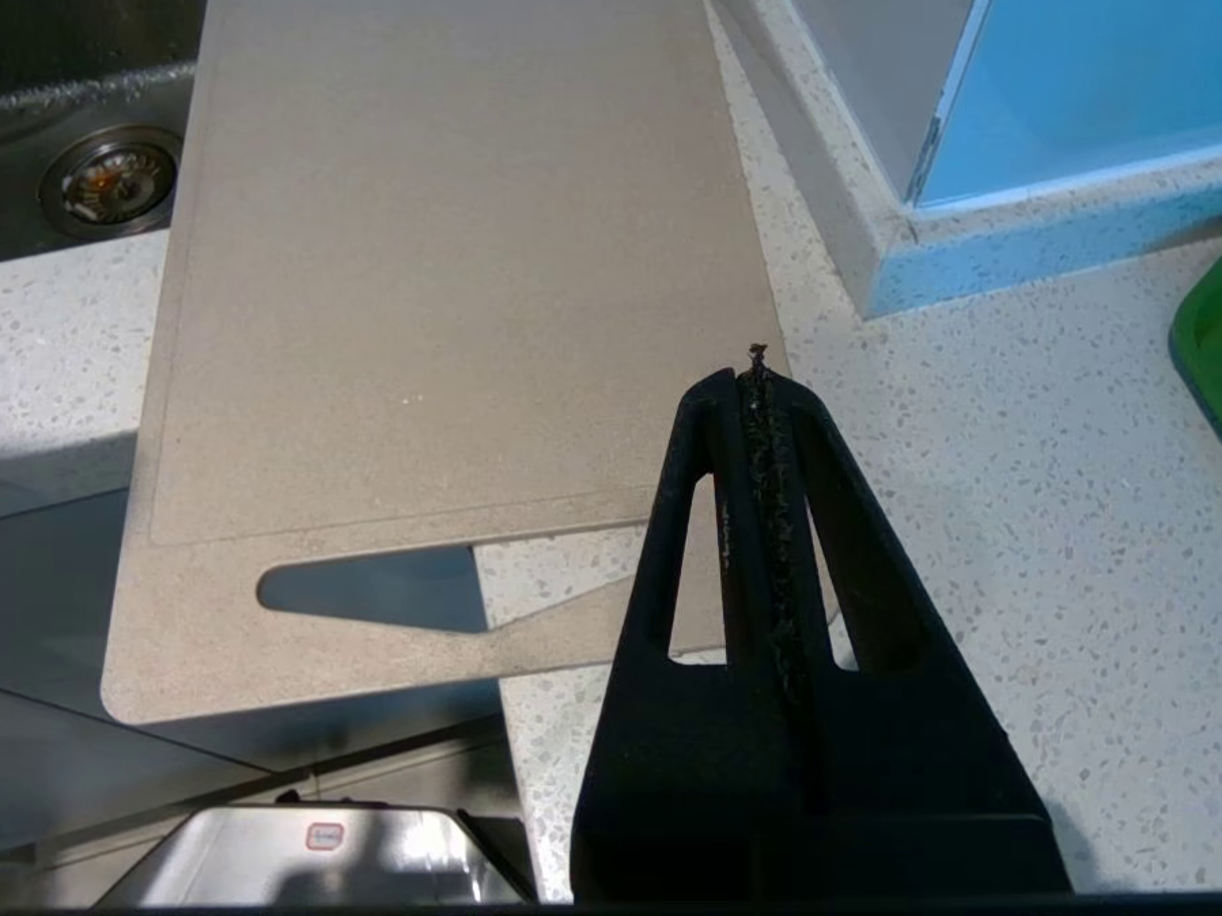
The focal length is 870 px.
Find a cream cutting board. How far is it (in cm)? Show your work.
Position in the image: (465, 282)
Edges: (153, 352), (772, 301)
Span in the image = sqrt((772 - 153)^2 + (352 - 301)^2) = 621 px
Actual span ≈ 25.0 cm
Distance from the camera = focal length * actual span / span in the image = 870 * 25.0 / 621 = 35.0 cm
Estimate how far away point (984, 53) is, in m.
0.257
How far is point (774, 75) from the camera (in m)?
0.358
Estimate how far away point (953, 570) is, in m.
0.298
